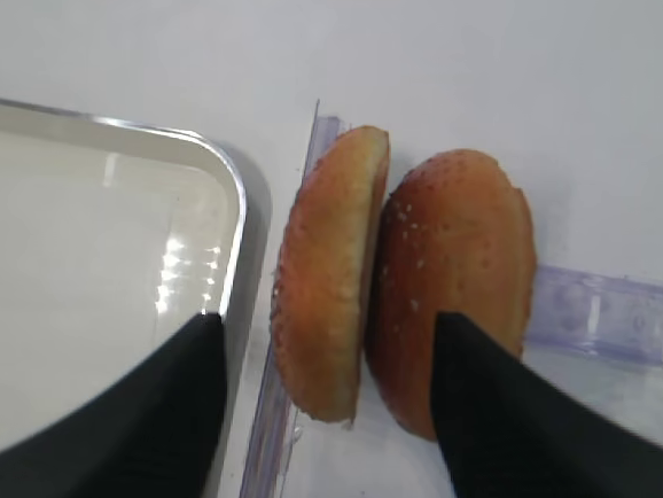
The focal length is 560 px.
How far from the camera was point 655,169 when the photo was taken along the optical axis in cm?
23.7

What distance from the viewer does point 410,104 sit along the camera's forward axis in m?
0.238

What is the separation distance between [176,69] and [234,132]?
0.037m

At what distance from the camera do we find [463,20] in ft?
0.779

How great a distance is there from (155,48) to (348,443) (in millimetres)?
186

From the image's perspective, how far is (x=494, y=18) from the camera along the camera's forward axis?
0.779 feet

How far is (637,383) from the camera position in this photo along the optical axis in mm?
237

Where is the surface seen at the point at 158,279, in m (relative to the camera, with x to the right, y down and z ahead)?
(-0.073, 0.013, 0.239)

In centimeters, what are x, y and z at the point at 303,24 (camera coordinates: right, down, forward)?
(-1.2, -9.6, 23.9)

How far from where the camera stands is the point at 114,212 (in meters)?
0.239

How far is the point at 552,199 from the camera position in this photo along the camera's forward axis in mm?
237

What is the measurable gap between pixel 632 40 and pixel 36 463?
0.857 feet

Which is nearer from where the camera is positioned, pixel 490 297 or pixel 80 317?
pixel 490 297

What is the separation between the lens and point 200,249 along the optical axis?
23.9 centimetres

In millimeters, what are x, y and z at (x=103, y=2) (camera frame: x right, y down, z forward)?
(-98, -106, 240)

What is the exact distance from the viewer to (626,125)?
0.777 feet

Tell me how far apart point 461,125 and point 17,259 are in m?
0.196

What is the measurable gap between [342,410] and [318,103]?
13.5 centimetres

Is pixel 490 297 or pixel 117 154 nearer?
pixel 490 297

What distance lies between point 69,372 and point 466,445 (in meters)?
0.192

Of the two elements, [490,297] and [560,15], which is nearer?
[490,297]
